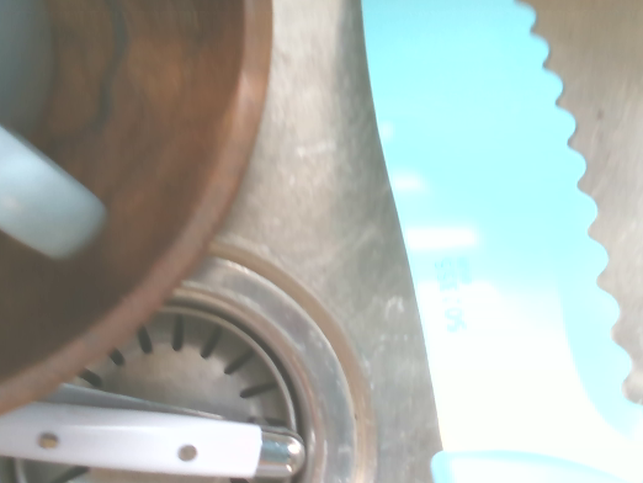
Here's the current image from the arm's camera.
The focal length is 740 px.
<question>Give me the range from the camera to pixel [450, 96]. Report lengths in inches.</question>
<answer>8.4 in</answer>
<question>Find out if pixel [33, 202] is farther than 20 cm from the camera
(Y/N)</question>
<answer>N</answer>
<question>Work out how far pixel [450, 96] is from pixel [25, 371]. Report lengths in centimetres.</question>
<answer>13.3 cm</answer>
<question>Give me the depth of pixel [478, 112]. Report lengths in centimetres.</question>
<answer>21.4 cm</answer>
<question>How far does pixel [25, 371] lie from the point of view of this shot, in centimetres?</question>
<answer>14.7 cm</answer>
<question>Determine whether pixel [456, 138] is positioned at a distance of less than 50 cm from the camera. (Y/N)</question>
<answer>Y</answer>
